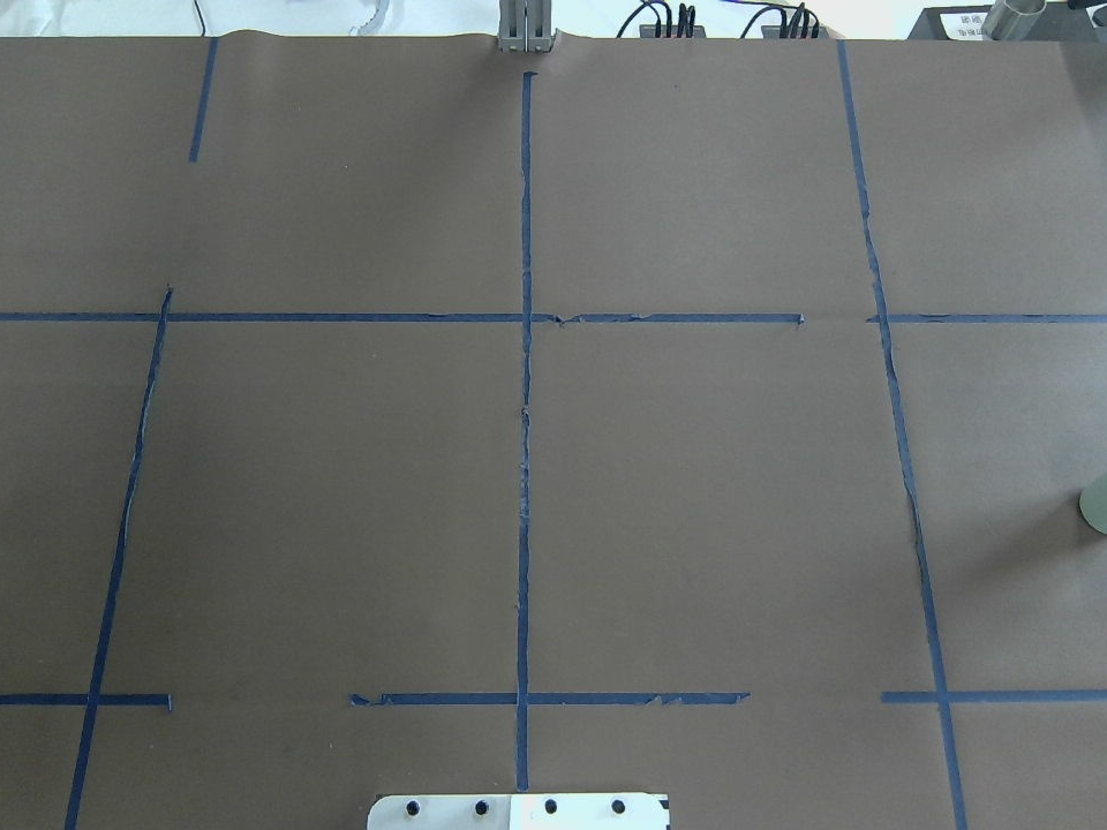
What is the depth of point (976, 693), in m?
0.762
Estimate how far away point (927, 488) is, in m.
0.829
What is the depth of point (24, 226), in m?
0.935
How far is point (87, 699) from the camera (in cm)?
75.1
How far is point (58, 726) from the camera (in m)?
0.740
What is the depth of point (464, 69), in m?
1.023
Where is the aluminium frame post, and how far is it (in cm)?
(524, 25), 99.0 cm
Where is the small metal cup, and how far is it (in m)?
(1008, 20), 1.076 m
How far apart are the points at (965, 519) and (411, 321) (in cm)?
61.9
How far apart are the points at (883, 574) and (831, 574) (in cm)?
5.1
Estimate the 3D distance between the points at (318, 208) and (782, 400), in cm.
57.1
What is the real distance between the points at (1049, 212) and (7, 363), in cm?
119.2
